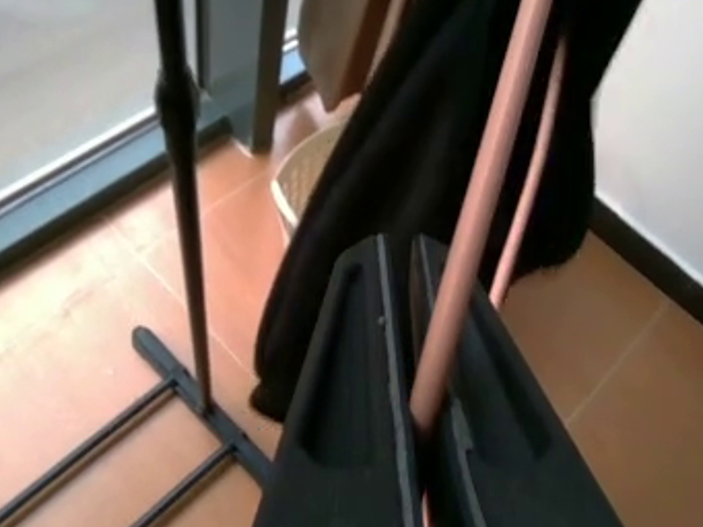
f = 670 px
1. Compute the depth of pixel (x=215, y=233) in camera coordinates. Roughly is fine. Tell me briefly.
About 1.4 meters from the camera.
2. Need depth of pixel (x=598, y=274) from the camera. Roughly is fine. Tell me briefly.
It's 1.5 meters away.
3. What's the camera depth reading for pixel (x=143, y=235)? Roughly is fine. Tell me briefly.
I'd estimate 1.4 meters.
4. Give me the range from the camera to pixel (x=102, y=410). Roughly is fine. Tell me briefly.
I'd estimate 1.2 meters.
